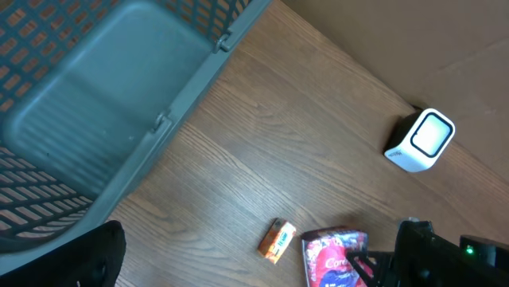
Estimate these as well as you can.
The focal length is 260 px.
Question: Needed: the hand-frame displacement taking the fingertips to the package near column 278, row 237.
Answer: Travel 1.6 in right, 11.2 in down and 10.8 in forward.

